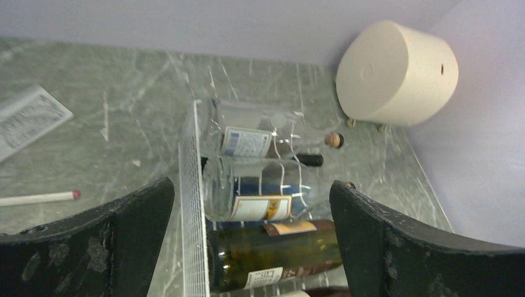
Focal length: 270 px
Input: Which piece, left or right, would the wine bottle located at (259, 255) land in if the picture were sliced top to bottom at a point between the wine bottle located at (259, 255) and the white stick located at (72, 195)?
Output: Right.
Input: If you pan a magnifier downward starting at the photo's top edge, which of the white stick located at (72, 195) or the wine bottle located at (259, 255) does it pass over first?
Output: The white stick.
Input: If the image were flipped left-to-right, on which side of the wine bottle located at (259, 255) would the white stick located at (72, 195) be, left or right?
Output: Right.
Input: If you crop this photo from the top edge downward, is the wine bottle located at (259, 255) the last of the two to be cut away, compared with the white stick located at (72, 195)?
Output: Yes.
